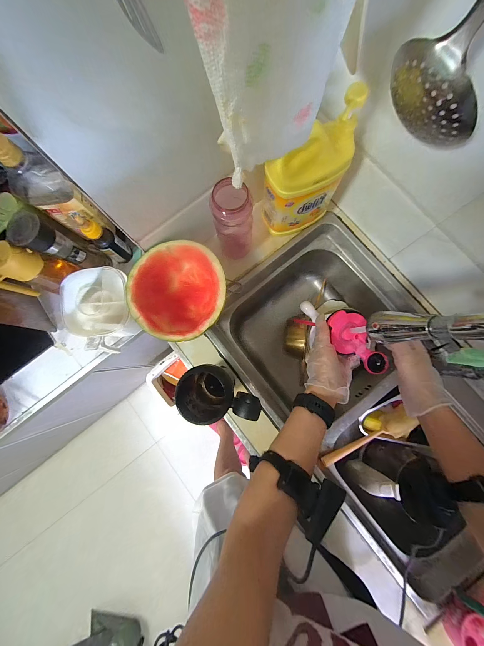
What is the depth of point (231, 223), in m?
0.450
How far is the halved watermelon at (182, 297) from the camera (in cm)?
50.5
